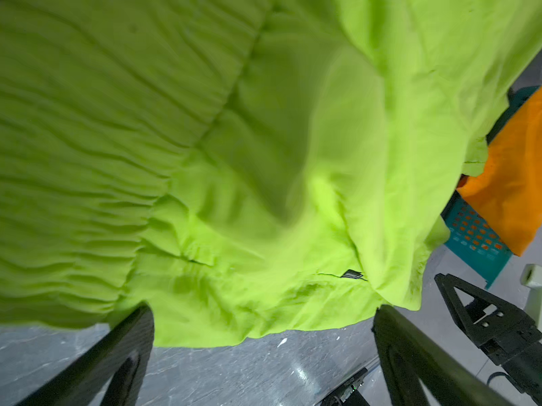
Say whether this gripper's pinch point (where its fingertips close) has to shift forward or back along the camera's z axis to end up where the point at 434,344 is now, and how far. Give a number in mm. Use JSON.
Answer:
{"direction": "back", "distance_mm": 24}

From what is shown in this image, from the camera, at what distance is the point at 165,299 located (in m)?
0.115

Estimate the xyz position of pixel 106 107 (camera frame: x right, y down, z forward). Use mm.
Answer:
(-58, -32, 77)

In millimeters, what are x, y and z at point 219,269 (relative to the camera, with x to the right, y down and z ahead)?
(-30, 35, 132)

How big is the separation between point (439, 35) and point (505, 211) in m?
0.337

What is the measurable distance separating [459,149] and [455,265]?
0.581 meters

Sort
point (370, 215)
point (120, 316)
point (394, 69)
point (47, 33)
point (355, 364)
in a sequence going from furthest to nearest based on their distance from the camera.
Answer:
point (355, 364) → point (370, 215) → point (394, 69) → point (120, 316) → point (47, 33)

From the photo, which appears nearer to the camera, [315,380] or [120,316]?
[120,316]

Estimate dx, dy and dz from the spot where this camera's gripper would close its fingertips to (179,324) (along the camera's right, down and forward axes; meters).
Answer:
(-0.047, 0.015, 0.030)

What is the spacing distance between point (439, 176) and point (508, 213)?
0.233m

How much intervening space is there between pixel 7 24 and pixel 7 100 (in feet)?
0.062

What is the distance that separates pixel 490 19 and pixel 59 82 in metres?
0.274

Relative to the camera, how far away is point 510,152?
1.095ft

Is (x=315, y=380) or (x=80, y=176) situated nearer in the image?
(x=80, y=176)

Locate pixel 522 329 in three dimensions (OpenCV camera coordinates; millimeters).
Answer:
(312, 147, 299)

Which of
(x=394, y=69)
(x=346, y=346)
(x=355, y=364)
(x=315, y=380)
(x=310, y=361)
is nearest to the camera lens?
(x=394, y=69)

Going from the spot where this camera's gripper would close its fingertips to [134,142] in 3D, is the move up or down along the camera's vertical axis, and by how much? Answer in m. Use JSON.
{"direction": "up", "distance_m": 0.069}

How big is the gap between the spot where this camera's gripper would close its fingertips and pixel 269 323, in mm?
100

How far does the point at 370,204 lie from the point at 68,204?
16.0 cm

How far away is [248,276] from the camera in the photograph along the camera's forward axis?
5.45 inches

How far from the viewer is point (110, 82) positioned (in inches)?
2.95

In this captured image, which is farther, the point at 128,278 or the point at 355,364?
the point at 355,364

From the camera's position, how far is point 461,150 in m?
0.219

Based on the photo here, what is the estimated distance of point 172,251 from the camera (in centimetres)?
11.3

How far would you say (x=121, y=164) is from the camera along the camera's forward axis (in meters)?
0.087

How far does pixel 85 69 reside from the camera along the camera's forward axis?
0.230 feet

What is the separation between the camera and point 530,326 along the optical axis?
0.975 feet
